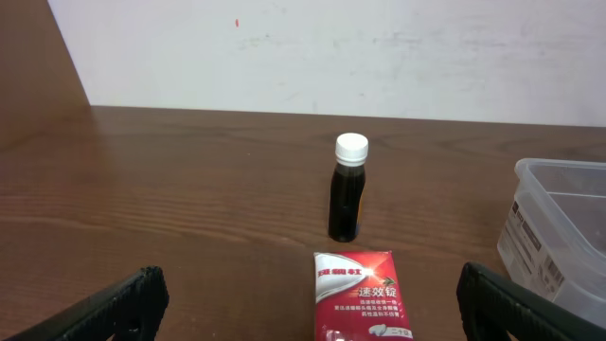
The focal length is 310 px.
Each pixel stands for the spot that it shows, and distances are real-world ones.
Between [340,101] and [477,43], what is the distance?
0.812 ft

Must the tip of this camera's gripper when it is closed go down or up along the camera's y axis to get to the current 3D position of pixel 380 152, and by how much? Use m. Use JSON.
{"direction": "up", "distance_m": 0.064}

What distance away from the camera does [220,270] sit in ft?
0.991

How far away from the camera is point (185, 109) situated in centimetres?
64.8

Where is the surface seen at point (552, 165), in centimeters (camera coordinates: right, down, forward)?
(22.3, -0.5, 27.4)

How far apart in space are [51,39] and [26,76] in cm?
9.0

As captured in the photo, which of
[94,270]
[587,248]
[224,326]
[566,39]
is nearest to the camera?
[587,248]

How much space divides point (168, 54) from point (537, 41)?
2.114 feet

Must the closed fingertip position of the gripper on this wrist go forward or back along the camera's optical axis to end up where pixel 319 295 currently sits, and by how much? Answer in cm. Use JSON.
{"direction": "forward", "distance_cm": 14.4}

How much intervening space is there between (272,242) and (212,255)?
0.063 meters

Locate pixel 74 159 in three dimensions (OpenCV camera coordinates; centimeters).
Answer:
(-36.7, -1.8, 48.2)

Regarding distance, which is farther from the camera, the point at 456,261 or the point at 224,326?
the point at 456,261

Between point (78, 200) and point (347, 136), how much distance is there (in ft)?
1.180

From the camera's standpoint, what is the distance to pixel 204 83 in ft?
2.001

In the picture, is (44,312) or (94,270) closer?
(44,312)

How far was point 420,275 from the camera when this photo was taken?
11.60 inches

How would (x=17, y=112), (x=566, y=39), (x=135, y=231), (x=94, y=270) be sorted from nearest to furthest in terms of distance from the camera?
(x=94, y=270)
(x=135, y=231)
(x=566, y=39)
(x=17, y=112)

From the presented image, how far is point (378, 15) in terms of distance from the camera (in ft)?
1.642

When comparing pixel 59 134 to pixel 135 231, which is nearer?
pixel 135 231

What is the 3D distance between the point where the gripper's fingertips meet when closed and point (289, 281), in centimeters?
20.9

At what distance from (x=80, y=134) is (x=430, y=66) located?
25.24 inches

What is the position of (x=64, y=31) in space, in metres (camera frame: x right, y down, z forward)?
(-0.466, -0.270, 0.588)

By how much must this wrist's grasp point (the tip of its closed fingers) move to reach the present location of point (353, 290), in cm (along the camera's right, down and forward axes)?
(3.8, 5.9, 14.4)

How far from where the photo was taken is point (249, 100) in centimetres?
61.6

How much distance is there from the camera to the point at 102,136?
548 millimetres

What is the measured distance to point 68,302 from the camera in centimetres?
27.2

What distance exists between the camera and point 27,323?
0.844ft
